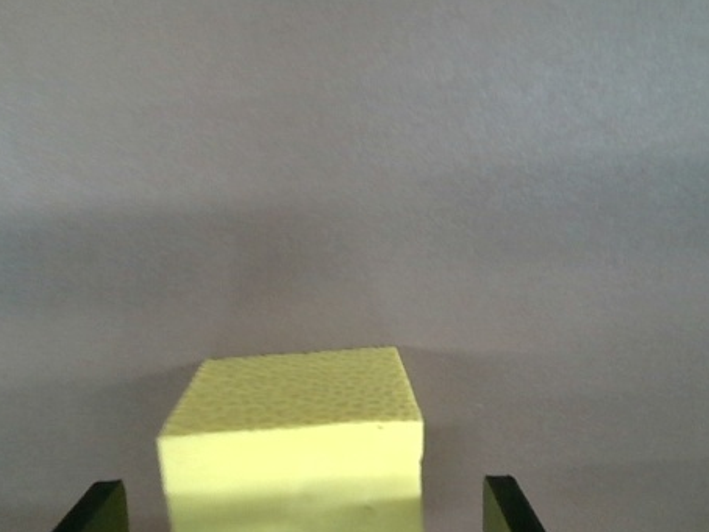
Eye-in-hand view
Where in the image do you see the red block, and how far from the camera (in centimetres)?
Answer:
Red block not found
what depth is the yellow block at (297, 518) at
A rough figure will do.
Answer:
Around 13 cm
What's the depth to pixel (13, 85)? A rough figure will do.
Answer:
Around 18 cm
